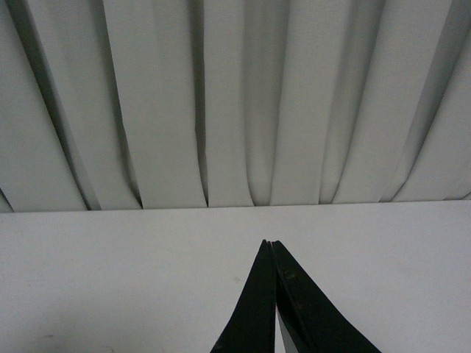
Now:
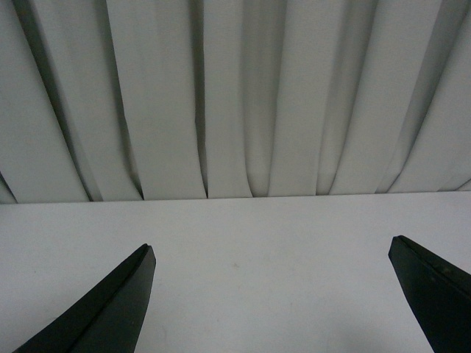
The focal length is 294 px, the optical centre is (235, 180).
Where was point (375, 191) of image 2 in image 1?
[379, 200]
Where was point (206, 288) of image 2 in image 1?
[206, 303]
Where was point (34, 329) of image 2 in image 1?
[26, 348]
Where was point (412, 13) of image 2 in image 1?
[419, 19]
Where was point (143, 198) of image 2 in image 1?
[142, 207]
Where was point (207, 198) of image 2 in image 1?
[207, 207]
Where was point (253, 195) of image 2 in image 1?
[254, 204]
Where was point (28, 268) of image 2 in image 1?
[22, 280]
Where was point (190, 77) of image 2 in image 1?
[190, 84]
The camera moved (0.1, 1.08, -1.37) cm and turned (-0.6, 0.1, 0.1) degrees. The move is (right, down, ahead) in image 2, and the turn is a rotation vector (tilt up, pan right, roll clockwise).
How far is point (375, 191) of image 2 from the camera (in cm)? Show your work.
Match in image 1: (379, 200)
Lens distortion: small
Without the rotation = (379, 200) rotated by (0.6, -0.1, -0.1) degrees = (378, 197)
Shift in y = 197 − 191 = 6 px, too small to triangulate
Depth ≈ 61.8 cm
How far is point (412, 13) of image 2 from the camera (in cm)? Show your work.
Match in image 1: (419, 19)
Lens distortion: small
Without the rotation = (419, 19) rotated by (0.6, -0.1, -0.1) degrees = (419, 15)
Shift in x = 419 − 412 = 7 px, too small to triangulate
Depth ≈ 39.7 cm
